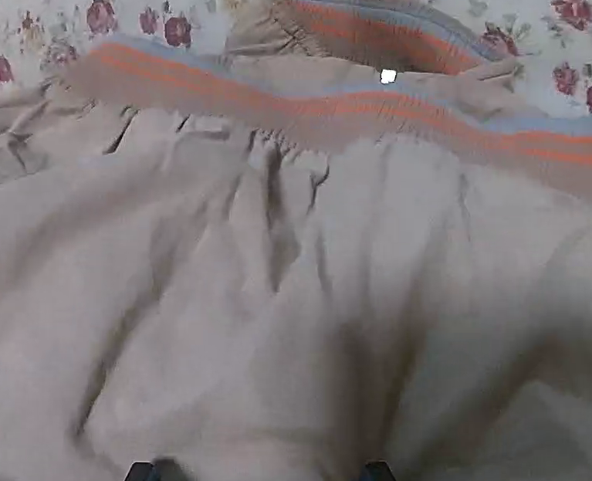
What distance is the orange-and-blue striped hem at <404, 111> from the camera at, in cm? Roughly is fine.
Estimated at 22 centimetres.
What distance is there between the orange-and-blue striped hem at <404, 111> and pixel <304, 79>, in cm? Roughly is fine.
Looks like 6 centimetres.
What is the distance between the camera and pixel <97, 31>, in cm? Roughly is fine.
I'd say 30 centimetres.
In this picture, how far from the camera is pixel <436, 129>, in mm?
The camera is 214 millimetres from pixel <436, 129>.
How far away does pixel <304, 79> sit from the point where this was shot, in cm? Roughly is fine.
That's 25 centimetres.
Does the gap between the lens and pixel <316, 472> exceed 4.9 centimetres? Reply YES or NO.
YES
